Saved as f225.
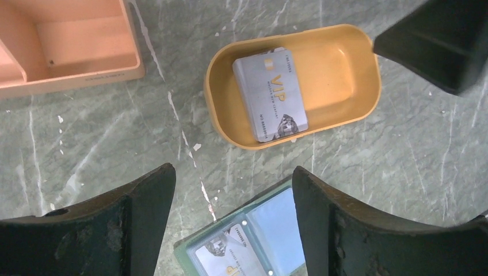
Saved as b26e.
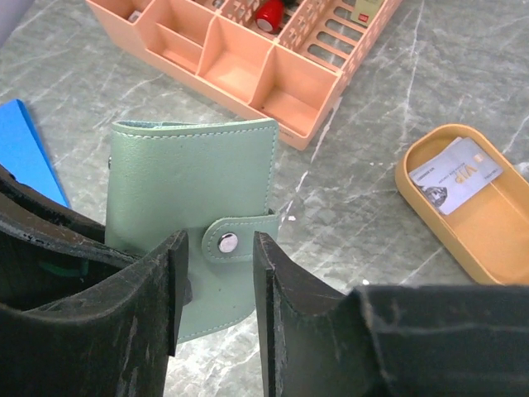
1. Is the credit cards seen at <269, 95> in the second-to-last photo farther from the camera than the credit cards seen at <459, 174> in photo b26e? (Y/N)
N.
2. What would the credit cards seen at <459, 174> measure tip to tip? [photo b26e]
Around 8.7 cm.
